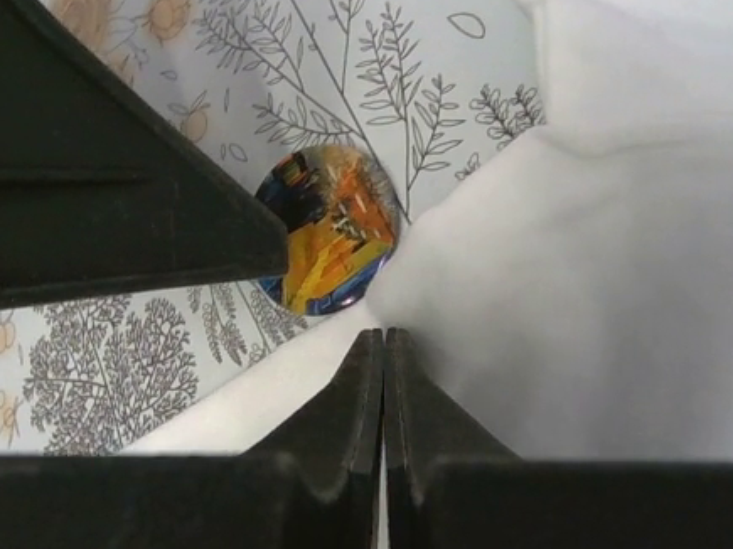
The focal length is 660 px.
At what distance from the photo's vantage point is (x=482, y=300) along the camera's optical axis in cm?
14.1

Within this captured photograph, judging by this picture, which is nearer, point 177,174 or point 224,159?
point 177,174

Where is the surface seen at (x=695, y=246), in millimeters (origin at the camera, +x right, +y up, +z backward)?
(61, 5, -120)

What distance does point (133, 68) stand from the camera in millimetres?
226

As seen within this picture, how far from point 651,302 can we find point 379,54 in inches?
3.60

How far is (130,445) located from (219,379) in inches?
1.66

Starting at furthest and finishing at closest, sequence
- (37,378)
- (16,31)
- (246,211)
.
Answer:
(37,378) → (246,211) → (16,31)

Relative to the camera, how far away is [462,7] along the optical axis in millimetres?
156

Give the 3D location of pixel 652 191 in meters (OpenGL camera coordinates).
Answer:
(0.055, 0.016, -0.124)

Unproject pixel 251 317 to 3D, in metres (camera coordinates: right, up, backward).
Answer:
(-0.031, -0.012, -0.183)

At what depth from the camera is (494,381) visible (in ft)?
0.459

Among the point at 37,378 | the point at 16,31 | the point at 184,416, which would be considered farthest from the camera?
the point at 37,378

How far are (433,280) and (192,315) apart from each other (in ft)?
0.269

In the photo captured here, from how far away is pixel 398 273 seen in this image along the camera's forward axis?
0.154 meters

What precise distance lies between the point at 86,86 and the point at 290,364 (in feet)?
0.271

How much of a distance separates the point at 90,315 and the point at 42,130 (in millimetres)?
115

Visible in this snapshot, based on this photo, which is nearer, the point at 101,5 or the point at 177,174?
the point at 177,174

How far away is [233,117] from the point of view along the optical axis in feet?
0.644

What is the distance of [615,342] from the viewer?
0.126 meters

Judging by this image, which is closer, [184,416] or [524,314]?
[524,314]

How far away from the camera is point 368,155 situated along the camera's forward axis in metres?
0.167

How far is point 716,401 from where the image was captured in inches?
4.58

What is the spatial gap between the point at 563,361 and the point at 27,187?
4.21 inches
